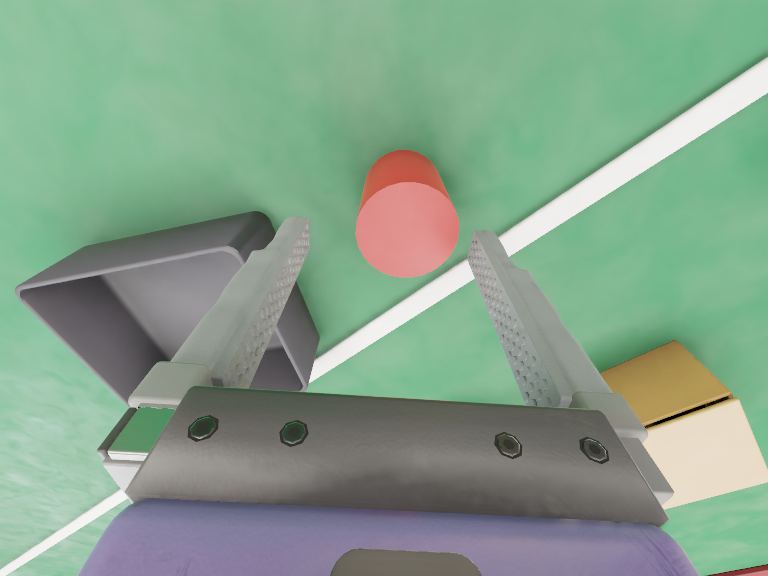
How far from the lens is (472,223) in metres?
0.201

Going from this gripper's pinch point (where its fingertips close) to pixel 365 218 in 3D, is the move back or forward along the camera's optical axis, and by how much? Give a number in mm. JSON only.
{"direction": "back", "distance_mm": 29}

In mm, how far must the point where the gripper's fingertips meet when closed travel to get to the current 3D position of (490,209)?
71

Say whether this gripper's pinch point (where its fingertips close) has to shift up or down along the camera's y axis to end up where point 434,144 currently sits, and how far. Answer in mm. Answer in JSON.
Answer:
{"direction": "up", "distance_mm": 52}

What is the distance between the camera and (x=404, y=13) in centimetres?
14.6

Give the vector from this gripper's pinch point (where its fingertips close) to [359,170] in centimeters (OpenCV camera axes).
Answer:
(-1.7, -4.1, 1.8)

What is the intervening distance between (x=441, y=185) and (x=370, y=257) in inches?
1.76

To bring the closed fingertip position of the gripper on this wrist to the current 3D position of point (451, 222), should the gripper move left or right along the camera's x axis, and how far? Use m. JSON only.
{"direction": "right", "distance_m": 0.025}

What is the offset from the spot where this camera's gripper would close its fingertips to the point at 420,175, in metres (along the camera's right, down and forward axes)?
(0.012, -0.023, -0.028)

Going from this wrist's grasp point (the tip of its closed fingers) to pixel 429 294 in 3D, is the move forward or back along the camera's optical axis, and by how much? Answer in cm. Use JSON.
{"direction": "forward", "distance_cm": 5.9}

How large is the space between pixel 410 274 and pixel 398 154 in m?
0.065

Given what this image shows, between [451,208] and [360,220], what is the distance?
3.8cm

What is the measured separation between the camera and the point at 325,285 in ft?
0.749

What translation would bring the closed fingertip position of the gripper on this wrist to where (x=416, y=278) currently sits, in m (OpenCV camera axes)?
(0.019, 0.018, 0.058)

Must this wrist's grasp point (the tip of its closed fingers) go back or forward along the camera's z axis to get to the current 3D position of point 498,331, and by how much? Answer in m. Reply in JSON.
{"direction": "back", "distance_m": 0.044}

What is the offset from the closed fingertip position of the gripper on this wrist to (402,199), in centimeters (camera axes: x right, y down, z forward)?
(0.4, -1.1, -3.4)

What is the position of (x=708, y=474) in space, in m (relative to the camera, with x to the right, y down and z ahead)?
(0.251, 0.144, 0.254)

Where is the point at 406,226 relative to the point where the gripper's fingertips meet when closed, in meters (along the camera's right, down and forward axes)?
(0.006, -0.001, -0.028)

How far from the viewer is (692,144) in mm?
175

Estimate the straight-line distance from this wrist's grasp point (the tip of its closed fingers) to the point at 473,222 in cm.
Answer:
6.4
